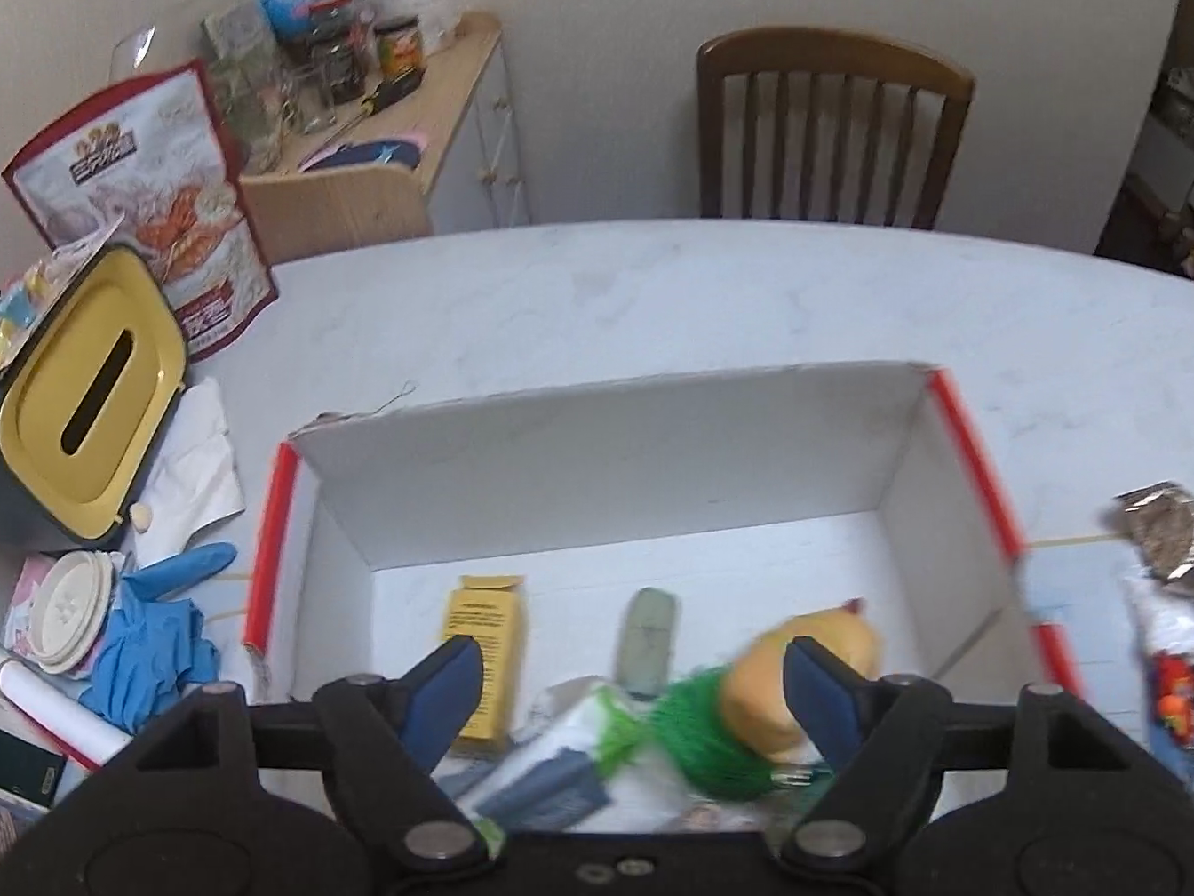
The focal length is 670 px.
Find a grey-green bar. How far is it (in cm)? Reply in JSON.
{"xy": [648, 640], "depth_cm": 29.1}
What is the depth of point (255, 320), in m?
0.462
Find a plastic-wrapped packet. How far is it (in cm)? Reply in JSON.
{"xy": [554, 742], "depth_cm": 23.1}
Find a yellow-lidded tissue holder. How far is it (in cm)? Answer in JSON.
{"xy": [75, 413], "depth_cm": 29.0}
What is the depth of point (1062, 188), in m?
1.078
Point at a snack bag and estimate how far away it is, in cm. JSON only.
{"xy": [155, 191], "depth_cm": 33.4}
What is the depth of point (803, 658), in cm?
13.1
